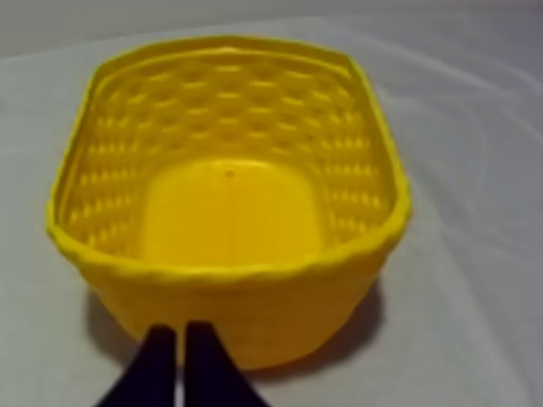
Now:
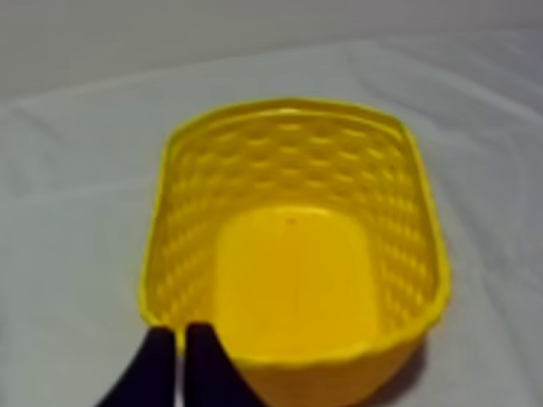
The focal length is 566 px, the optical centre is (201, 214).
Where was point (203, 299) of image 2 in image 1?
[128, 243]
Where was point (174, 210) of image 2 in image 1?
[98, 144]
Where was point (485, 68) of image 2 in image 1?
[437, 45]
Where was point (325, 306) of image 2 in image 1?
[265, 257]
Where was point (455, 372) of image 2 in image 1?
[417, 328]
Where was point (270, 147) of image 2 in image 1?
[206, 90]
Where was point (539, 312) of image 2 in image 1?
[507, 267]
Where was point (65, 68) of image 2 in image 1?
[2, 37]
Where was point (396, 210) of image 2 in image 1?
[343, 153]
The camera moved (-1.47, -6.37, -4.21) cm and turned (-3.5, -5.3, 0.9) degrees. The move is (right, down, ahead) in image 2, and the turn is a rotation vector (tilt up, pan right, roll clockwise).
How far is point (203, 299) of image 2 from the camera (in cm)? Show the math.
Same point in image 1: (128, 243)
Lens distortion: small
Without the rotation = (128, 243) rotated by (3.5, 5.3, -0.9) degrees = (181, 209)
Disparity in y = 209 - 299 = -90 px
Pixels from centre = 209 - 214 = -5 px
Depth = (focal length · move down - pixels from centre · move ahead) / disparity = (566 · (-6.37) - (-5) · (-4.21)) / (-90) = (-3605.42 - 21.05) / (-90) = -3626.47 / (-90) = 40.3 cm
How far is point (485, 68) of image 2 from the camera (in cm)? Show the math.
Same point in image 1: (437, 45)
Lens distortion: too large to triangulate
Depth by eye ≈ 60.1 cm
